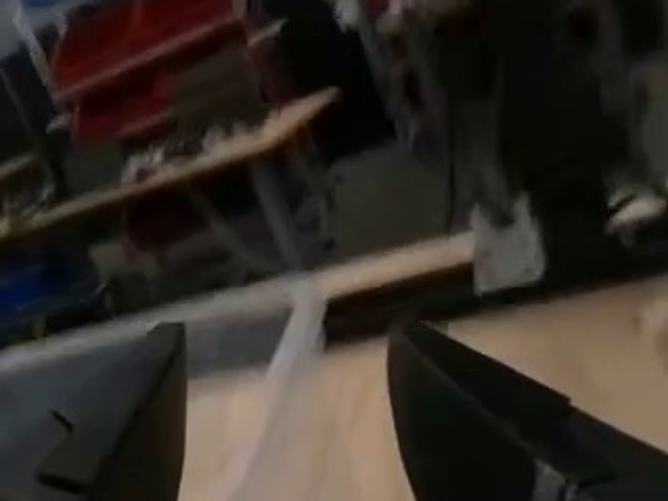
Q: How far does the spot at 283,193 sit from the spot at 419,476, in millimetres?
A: 2859 millimetres
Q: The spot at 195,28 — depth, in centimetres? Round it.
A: 315 centimetres
